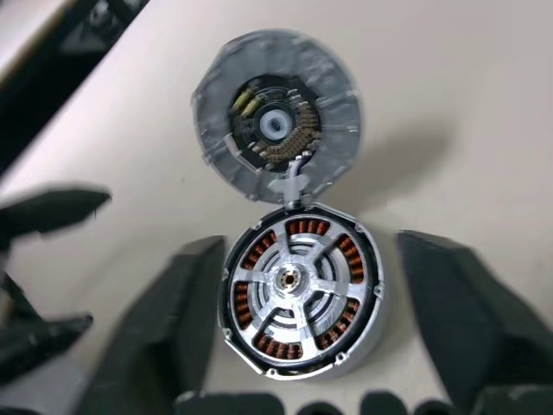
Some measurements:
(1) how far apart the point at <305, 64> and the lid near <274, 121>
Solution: 1.3 inches
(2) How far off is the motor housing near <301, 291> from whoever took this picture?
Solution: 6.8 inches
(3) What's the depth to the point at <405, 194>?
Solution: 7.8 inches
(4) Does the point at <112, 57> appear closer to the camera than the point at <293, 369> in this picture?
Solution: no
